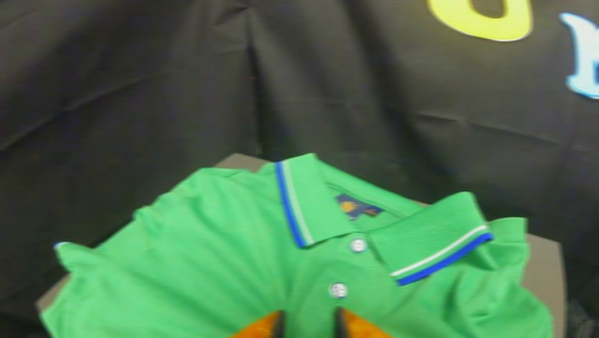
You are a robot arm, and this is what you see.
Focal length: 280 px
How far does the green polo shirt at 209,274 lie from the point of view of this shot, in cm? 16.6 cm
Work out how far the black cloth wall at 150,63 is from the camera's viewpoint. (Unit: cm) 56.2 cm
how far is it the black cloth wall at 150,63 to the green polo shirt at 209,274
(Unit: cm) 63.3 cm
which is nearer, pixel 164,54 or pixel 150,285 pixel 150,285
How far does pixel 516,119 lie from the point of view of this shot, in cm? 55.1 cm
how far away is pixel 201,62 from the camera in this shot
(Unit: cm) 65.8 cm
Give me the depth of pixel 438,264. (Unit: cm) 14.6 cm
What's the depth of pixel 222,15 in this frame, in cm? 64.0 cm
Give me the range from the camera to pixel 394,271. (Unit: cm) 15.2 cm
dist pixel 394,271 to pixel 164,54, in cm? 71.6 cm
